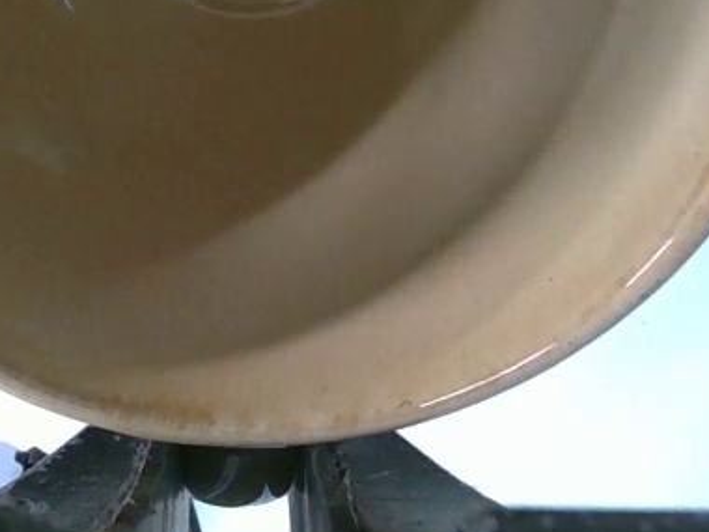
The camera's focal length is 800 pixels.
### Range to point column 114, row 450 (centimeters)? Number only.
8.9

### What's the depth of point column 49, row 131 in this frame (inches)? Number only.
4.5

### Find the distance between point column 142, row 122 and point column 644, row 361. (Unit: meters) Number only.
0.364

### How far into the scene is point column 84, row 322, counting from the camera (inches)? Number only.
4.2

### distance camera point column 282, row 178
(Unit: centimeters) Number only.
12.7

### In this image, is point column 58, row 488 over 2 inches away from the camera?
Yes.

